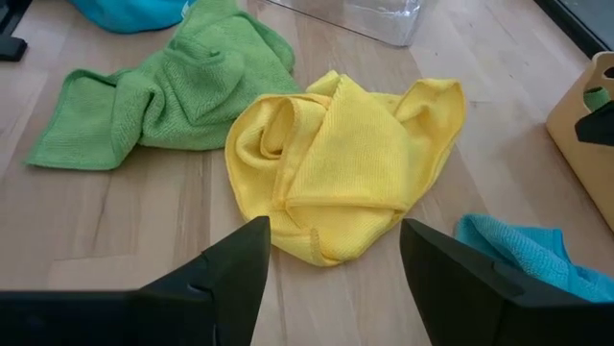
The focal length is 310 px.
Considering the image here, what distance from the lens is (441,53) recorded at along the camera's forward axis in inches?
15.46

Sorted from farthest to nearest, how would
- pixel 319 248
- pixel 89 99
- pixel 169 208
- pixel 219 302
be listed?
1. pixel 89 99
2. pixel 169 208
3. pixel 319 248
4. pixel 219 302

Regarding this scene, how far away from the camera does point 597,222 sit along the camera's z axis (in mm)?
283

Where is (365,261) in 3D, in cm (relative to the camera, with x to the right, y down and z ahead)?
(4.0, 6.4, 22.5)

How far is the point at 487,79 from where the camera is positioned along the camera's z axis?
1.244 feet

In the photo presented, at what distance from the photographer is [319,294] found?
0.207 m

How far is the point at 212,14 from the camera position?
310 millimetres

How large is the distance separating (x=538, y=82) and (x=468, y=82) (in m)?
0.108

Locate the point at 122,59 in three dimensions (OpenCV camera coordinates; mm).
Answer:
(-178, -109, 292)

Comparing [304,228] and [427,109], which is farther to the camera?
[427,109]

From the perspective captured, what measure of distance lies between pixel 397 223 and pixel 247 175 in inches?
4.86

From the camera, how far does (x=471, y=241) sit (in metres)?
0.228

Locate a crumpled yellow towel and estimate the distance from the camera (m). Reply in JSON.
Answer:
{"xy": [336, 163], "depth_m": 0.218}

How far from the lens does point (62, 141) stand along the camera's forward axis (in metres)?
0.230

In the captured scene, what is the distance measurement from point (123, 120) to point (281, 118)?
0.108 meters

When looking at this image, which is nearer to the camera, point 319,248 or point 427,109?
point 319,248

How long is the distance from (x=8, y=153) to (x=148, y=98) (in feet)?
0.369

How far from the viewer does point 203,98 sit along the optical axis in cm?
23.3
